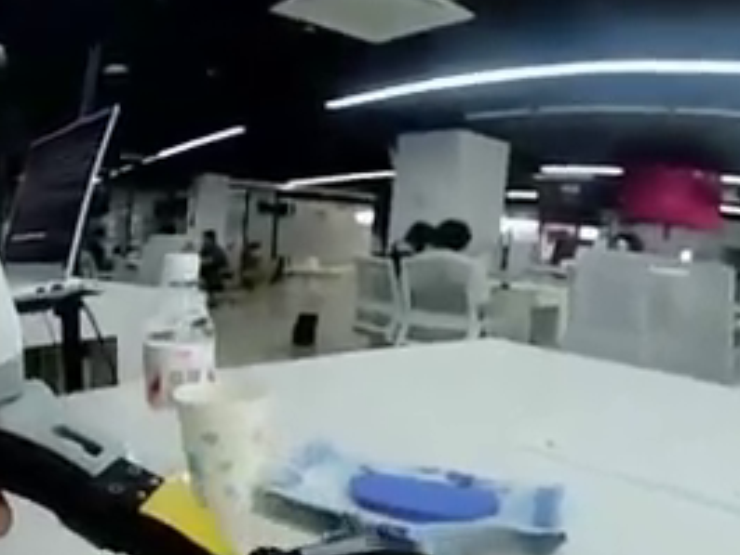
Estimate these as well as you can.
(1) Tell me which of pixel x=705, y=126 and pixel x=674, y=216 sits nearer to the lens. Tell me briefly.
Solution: That's pixel x=674, y=216.
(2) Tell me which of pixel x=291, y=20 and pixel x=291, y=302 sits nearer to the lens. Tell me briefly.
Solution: That's pixel x=291, y=20.
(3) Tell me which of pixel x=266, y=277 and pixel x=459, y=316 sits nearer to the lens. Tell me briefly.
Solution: That's pixel x=459, y=316.
